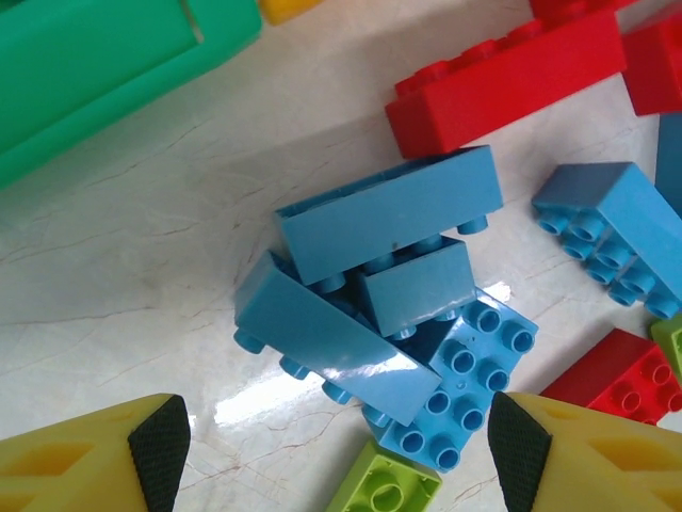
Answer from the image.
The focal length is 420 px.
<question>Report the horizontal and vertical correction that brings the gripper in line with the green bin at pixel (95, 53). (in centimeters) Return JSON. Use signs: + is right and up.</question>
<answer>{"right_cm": -5, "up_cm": 7}</answer>
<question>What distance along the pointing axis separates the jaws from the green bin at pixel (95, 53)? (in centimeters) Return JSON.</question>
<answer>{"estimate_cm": 3}</answer>
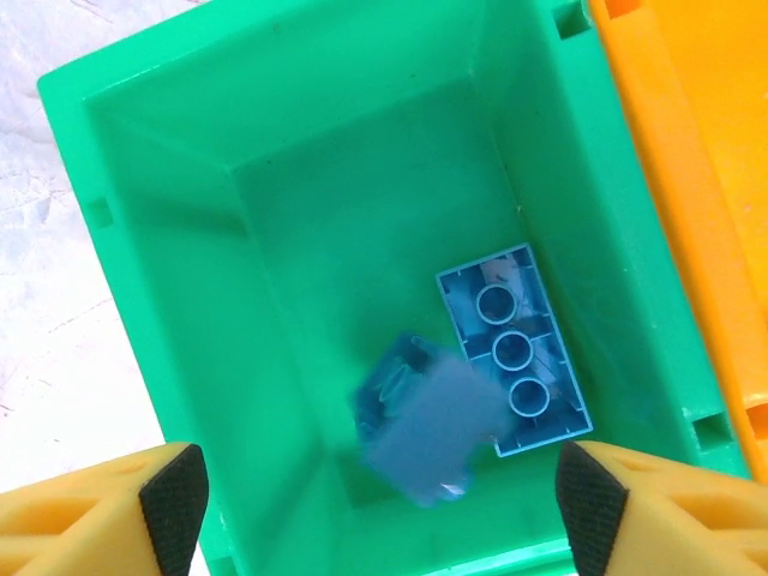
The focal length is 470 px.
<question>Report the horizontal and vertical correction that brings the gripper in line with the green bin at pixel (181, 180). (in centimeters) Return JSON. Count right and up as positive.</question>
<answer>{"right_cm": -6, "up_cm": 4}</answer>
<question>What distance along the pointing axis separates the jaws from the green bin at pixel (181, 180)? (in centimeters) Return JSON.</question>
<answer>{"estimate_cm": 7}</answer>
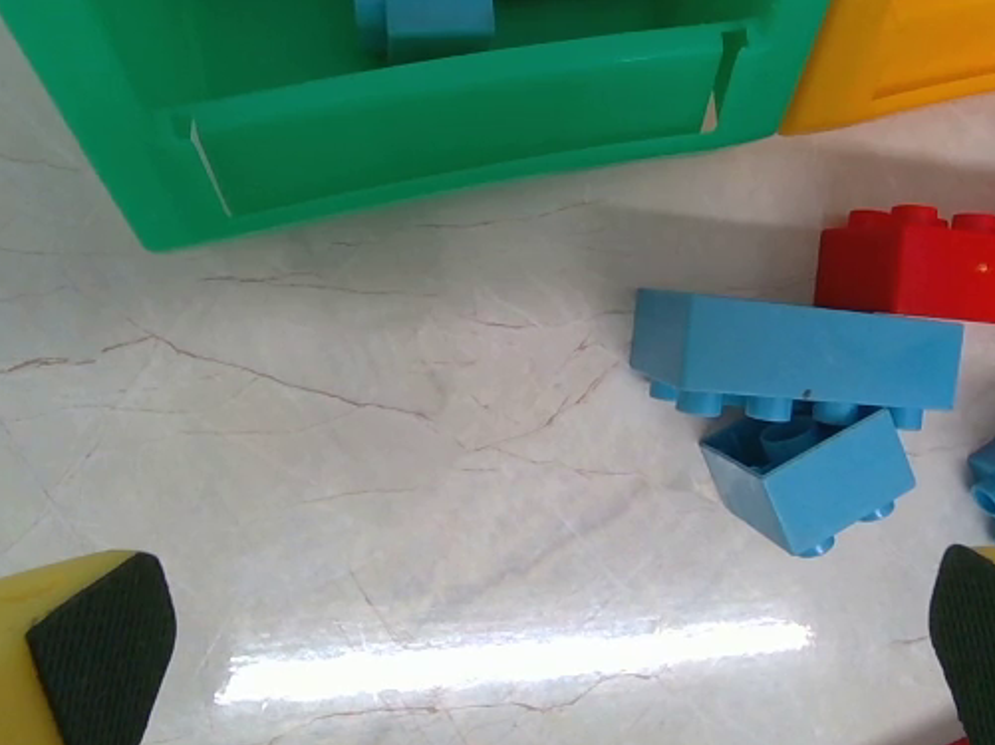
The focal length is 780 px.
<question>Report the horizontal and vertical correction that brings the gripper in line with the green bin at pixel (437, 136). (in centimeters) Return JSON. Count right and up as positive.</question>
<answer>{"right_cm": -2, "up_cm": 4}</answer>
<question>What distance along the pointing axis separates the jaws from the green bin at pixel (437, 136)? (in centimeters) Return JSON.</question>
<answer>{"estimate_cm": 6}</answer>
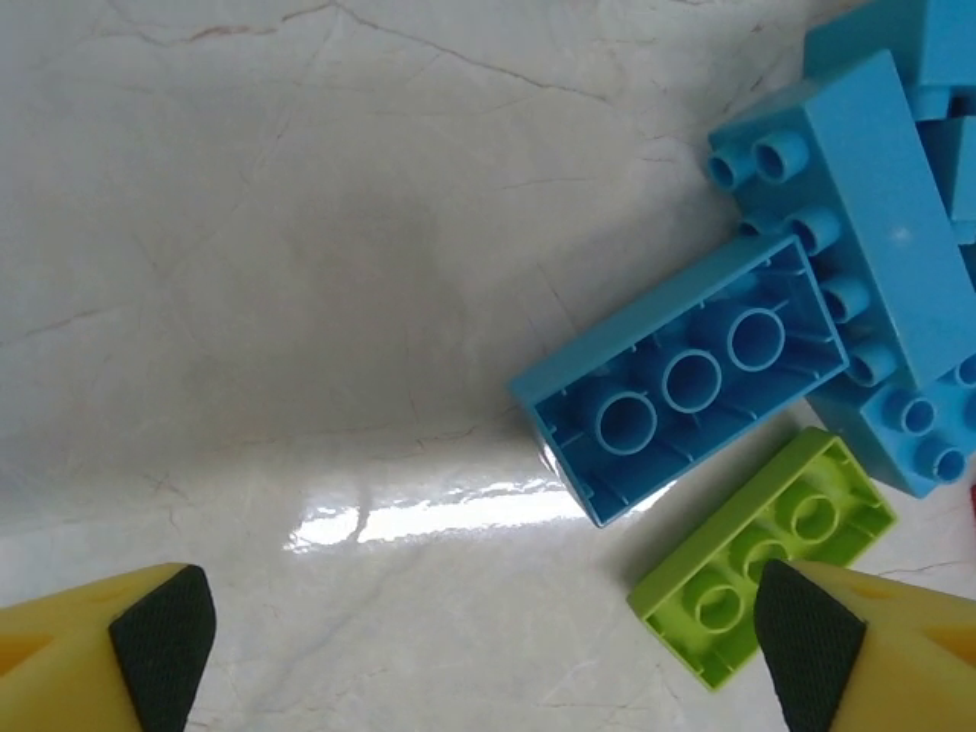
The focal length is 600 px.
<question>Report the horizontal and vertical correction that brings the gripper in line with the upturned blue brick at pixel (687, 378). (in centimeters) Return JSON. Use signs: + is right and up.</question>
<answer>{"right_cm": 4, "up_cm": 2}</answer>
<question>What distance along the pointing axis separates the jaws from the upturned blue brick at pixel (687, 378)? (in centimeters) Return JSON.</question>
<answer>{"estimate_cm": 4}</answer>
